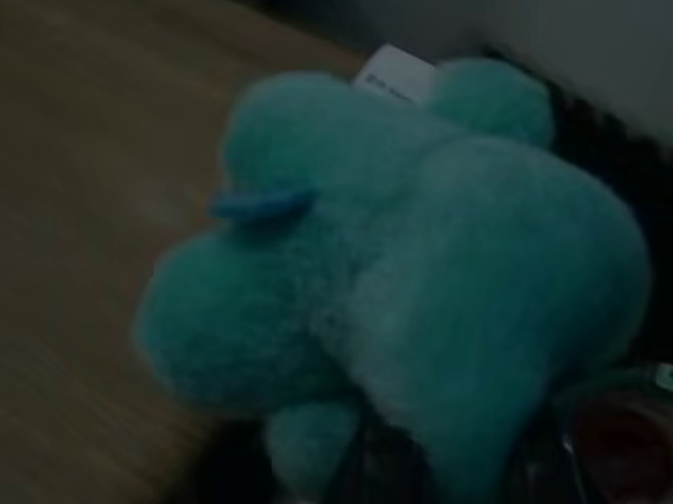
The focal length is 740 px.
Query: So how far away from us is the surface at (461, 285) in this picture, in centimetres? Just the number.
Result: 8.6
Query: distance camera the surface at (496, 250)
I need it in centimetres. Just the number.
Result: 8.7
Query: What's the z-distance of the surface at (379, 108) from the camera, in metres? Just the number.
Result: 0.112
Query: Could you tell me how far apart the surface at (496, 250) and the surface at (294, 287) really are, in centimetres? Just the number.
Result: 2.9
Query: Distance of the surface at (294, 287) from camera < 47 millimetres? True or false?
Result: false
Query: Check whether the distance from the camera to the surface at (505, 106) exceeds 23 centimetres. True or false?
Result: false
